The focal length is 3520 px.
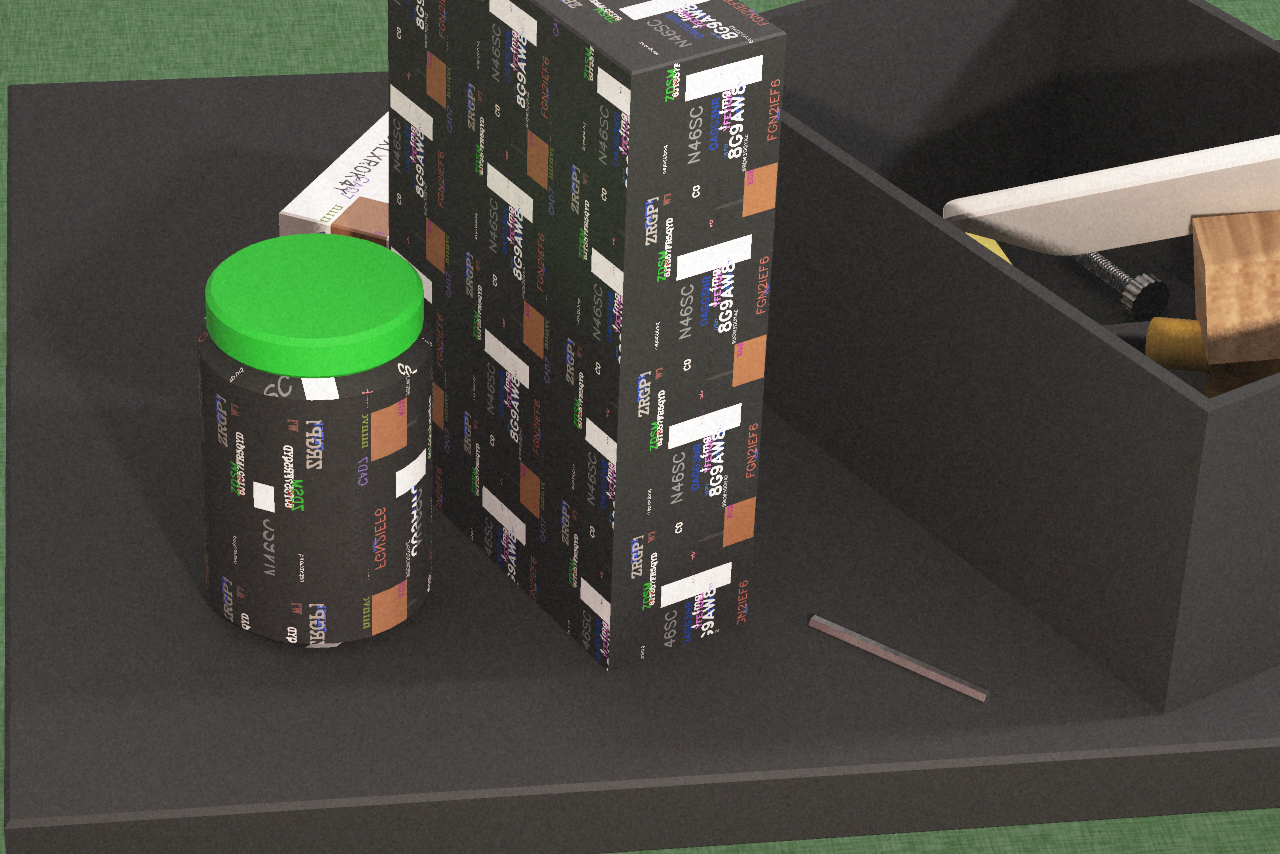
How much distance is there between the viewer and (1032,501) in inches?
47.26

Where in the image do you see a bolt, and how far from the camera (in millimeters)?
(1134, 292), 1369 millimeters

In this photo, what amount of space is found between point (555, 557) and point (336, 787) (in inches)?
4.65

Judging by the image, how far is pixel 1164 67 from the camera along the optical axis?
1.379 metres

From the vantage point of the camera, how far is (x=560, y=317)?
3.741 feet

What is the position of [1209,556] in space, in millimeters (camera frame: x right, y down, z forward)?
(185, 42, 1145)

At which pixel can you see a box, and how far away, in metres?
[594,294], 1.117 metres

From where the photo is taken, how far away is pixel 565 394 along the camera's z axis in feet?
3.780

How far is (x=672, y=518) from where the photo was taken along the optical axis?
1163 millimetres

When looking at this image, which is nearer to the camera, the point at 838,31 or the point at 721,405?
the point at 721,405

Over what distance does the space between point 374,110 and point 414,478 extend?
1.245 feet

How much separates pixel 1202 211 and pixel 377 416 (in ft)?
1.042

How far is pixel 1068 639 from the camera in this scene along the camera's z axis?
3.956ft

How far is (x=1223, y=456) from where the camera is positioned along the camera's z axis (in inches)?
44.24

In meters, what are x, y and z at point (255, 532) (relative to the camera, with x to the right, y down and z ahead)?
(-0.127, 0.035, 1.160)

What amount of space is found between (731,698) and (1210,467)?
0.177 m

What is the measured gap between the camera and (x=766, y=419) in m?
1.317

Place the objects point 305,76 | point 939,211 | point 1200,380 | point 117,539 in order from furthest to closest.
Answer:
point 305,76, point 939,211, point 1200,380, point 117,539

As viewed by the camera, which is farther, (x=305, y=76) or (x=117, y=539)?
(x=305, y=76)
